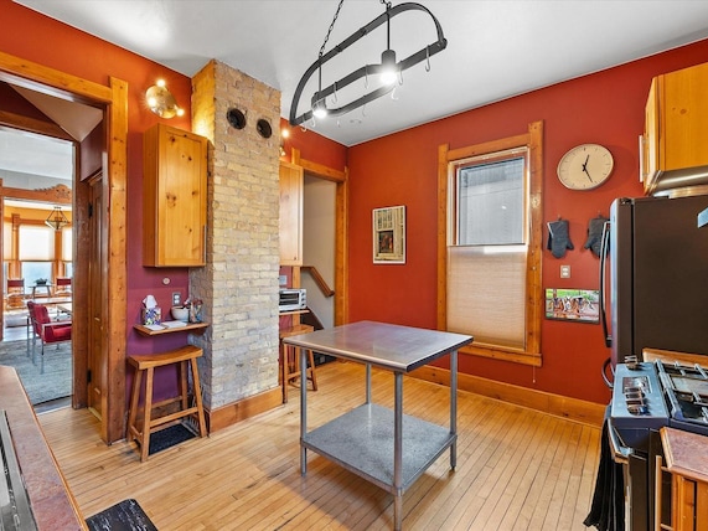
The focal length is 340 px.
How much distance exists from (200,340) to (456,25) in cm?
323

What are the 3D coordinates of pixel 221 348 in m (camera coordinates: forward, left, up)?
(2.89, 1.14, -0.71)

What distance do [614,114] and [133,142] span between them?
4050 mm

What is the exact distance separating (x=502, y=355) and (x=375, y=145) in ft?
9.95

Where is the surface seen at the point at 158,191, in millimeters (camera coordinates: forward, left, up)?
(2620, 1541, 580)

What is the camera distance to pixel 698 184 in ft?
6.37

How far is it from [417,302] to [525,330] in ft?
4.06

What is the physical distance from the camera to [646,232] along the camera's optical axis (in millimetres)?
1819

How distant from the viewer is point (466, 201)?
3.89 meters

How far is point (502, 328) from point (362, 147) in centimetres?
295

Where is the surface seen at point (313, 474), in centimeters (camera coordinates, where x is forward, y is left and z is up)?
(230, 28, -142)

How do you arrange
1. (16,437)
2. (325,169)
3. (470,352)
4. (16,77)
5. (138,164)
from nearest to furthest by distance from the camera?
(16,437) → (16,77) → (138,164) → (470,352) → (325,169)

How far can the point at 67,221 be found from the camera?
24.0 ft

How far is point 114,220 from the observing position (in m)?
2.59

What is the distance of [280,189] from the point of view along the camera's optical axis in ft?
12.4

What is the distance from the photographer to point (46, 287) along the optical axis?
904cm

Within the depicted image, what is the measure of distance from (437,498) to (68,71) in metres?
3.82

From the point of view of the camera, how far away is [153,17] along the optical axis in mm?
2308

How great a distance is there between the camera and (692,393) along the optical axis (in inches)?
44.1

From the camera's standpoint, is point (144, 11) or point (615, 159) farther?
point (615, 159)

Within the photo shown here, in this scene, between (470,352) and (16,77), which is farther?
(470,352)

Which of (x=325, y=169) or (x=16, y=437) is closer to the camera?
(x=16, y=437)

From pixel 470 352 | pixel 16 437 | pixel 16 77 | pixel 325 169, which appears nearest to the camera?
pixel 16 437
